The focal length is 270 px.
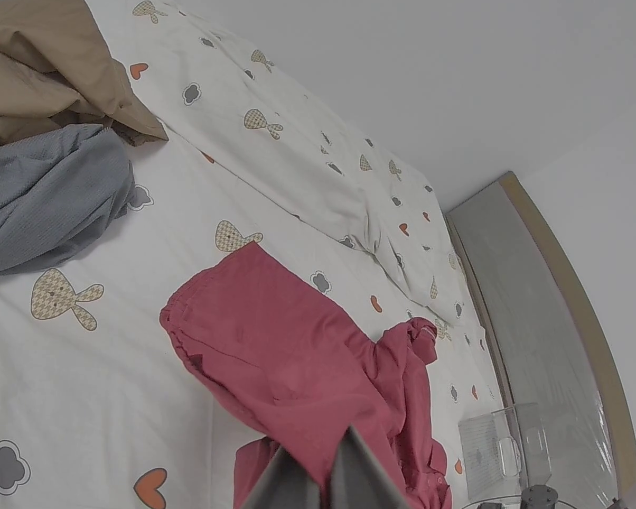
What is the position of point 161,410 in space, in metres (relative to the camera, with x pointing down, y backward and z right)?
(0.161, -0.237, -0.166)

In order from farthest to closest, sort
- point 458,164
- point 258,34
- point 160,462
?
point 458,164 → point 258,34 → point 160,462

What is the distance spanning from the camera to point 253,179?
523 mm

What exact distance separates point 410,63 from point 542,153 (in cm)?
83.0

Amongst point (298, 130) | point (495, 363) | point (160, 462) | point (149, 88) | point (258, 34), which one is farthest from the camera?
point (495, 363)

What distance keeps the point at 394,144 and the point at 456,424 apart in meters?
0.997

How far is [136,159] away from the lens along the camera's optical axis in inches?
14.77

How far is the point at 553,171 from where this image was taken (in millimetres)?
1075

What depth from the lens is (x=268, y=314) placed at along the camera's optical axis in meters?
0.360

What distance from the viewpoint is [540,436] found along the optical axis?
0.560m

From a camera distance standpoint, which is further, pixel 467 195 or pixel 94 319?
pixel 467 195

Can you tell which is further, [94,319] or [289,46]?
[289,46]

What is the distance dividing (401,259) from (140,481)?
631 mm

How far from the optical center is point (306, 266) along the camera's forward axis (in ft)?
1.645

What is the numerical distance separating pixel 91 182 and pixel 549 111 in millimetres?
1506

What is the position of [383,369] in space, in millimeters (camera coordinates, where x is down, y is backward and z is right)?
(183, -408, 104)

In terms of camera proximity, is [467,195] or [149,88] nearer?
[149,88]

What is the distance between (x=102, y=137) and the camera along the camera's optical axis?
24.4 centimetres

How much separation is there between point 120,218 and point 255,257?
199 mm

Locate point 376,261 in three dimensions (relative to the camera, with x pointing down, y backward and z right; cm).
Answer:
(1.6, -66.7, 14.5)

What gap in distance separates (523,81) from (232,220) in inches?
46.62

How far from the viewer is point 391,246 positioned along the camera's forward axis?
0.638 m

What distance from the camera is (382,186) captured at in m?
0.819
